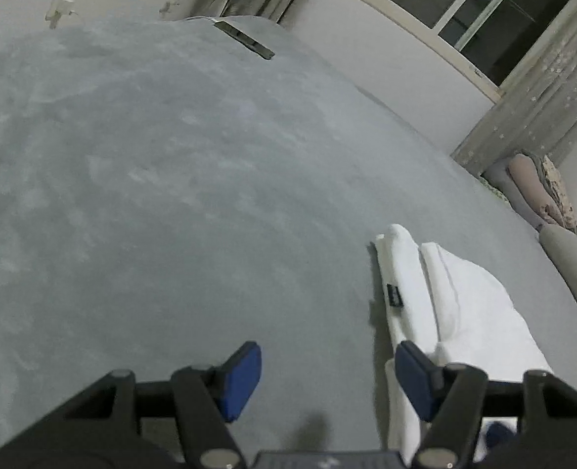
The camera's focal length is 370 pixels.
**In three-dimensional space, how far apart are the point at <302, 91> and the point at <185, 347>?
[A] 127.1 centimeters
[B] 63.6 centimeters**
B

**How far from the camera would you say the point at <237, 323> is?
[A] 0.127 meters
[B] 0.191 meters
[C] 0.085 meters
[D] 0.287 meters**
B

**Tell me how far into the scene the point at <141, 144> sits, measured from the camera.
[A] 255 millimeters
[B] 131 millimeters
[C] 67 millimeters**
A

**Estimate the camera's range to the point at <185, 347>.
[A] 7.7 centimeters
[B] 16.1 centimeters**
B

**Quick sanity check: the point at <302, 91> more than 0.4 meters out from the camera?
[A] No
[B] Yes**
B

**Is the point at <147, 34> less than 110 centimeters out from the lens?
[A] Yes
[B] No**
A

